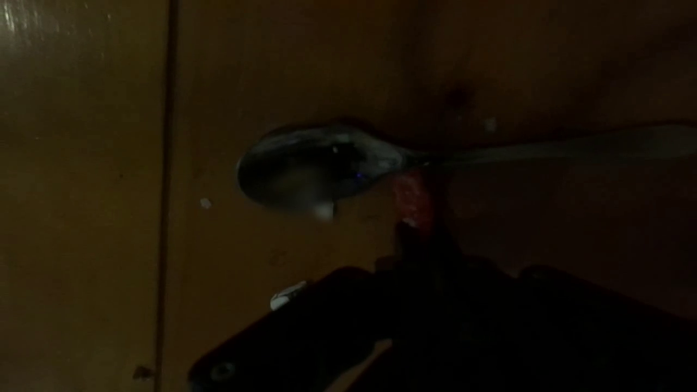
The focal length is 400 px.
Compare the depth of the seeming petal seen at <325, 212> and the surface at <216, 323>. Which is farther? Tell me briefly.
That would be the surface at <216, 323>.

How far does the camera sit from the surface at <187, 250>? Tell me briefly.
Around 17.1cm.

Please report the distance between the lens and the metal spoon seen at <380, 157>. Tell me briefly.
Around 14.3cm.

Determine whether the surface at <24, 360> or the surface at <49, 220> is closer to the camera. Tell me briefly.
The nearer one is the surface at <49, 220>.

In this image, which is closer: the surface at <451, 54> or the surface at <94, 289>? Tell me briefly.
The surface at <451, 54> is closer to the camera.

